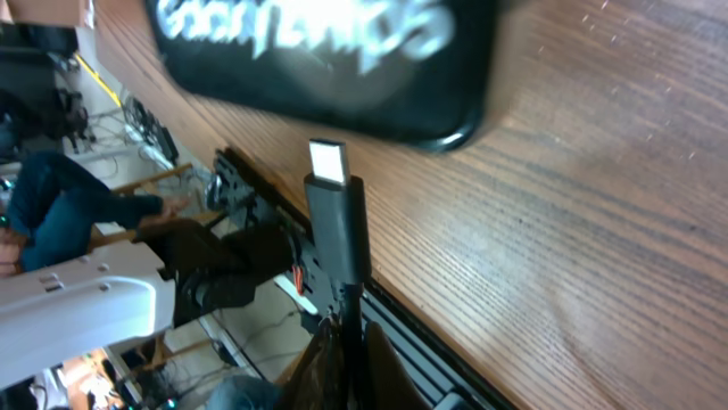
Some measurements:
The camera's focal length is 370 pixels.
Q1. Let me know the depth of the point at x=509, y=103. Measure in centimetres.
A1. Approx. 25.8 centimetres

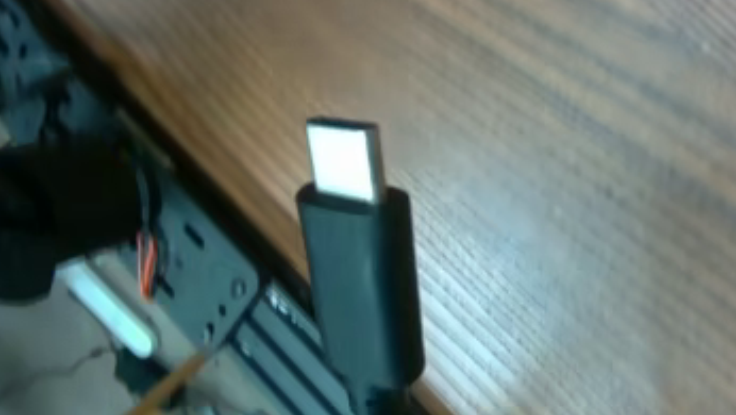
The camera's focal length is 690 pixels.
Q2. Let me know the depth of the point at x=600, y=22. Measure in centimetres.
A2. Approx. 25.9 centimetres

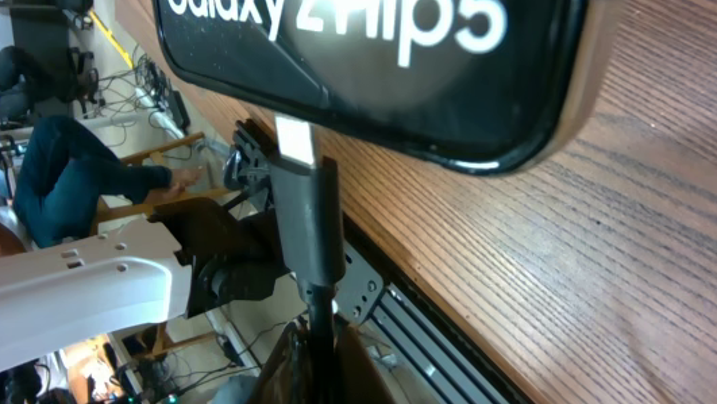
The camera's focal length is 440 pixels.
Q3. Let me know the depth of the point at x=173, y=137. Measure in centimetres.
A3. Approx. 244.0 centimetres

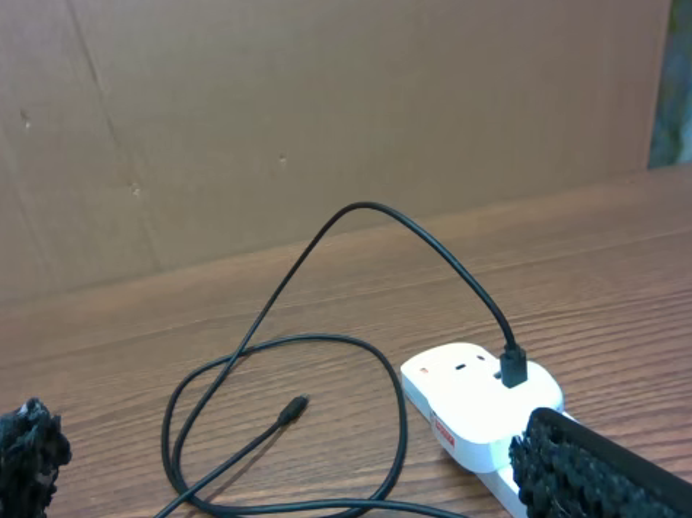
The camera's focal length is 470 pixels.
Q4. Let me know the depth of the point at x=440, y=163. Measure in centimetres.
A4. Approx. 62.1 centimetres

